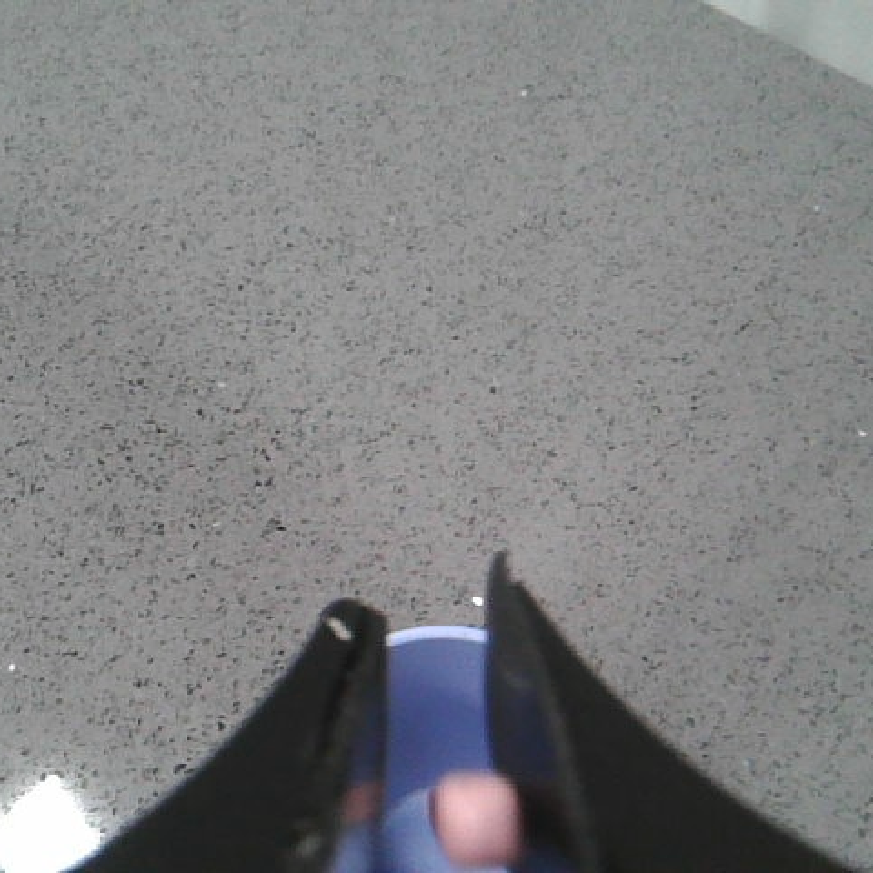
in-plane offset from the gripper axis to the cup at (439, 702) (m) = 0.003 to the right, then 0.083 down
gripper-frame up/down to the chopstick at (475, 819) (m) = 0.012 down
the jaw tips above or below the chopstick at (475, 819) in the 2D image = above
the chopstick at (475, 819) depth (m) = 0.107
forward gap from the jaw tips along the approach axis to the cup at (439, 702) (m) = 0.097
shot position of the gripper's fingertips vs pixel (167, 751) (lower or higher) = higher
